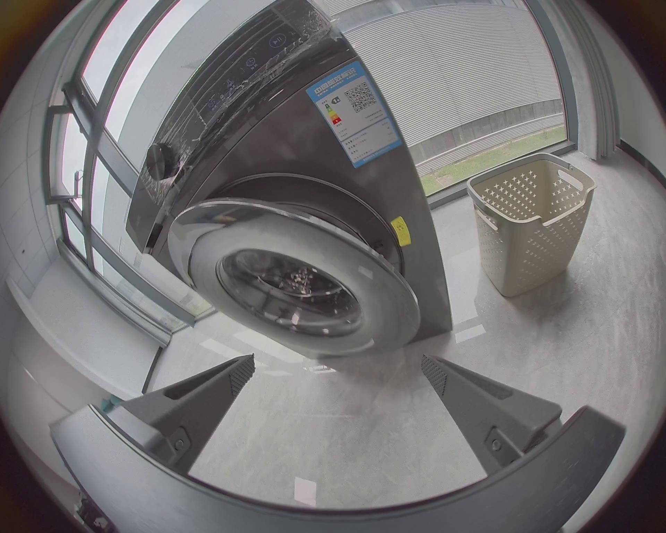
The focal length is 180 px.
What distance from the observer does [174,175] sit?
0.200 meters

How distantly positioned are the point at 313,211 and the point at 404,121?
848 millimetres

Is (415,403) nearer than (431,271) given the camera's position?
No

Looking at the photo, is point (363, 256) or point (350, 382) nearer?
point (363, 256)

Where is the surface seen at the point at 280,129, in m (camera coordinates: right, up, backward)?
(-0.062, 0.160, -0.178)

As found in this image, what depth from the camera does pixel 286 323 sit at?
475 mm

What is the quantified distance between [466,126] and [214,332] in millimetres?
2545

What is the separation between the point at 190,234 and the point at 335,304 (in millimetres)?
362

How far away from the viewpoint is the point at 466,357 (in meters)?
0.450

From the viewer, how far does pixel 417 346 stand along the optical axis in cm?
57.1

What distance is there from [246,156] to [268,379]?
1000 millimetres

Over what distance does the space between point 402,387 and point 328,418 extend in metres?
0.301

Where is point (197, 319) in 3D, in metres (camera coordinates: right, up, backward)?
(-1.857, -0.739, -2.082)

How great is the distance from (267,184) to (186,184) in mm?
135

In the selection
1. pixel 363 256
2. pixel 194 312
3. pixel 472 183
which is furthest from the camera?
pixel 194 312

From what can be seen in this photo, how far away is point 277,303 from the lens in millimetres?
485

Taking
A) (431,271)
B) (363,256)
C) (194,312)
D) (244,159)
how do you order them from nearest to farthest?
(363,256)
(244,159)
(431,271)
(194,312)

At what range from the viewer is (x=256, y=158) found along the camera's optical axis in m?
0.202

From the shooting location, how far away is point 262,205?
148mm

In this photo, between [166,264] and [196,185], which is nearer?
[196,185]

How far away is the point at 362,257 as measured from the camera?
165mm

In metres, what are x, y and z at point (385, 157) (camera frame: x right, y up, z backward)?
(0.065, 0.134, -0.199)

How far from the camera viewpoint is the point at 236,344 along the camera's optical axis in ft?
3.973
